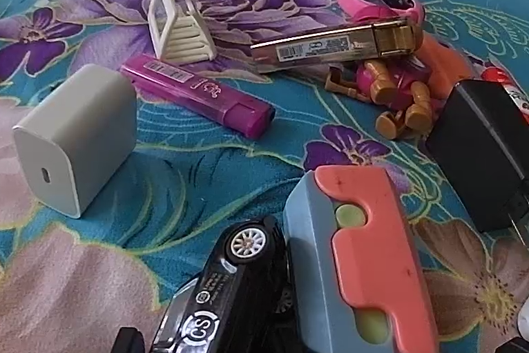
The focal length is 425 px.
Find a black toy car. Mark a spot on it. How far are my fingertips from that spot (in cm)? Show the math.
Where the fingertips would meet: at (200, 338), depth ~ 13.1 cm
Black toy car: at (218, 343), depth ~ 9.9 cm
Ahead = object depth - fingertip depth = 9.9 - 13.1 = -3.2 cm
Right of the fingertips ~ 0.4 cm
Down from the fingertips ~ -0.7 cm
Distance = sqrt(ahead**2 + right**2 + down**2) = sqrt((-3.2)**2 + 0.4**2 + (-0.7)**2) = 3.3 cm
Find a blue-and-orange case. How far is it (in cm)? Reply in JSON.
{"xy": [359, 266], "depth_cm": 11.5}
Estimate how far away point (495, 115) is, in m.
0.13
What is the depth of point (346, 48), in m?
0.17
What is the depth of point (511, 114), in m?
0.13
